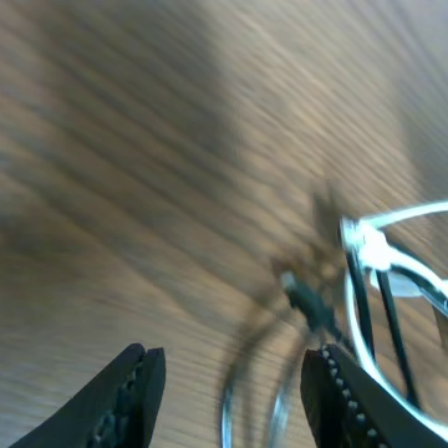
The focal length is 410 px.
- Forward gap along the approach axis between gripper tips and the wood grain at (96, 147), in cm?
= 8.1
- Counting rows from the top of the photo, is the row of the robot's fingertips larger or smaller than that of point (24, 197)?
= larger
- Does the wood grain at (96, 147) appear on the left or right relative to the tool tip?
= left
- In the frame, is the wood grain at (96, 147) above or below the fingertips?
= above
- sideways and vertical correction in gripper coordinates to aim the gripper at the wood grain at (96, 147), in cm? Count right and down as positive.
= (-5.3, -3.1)
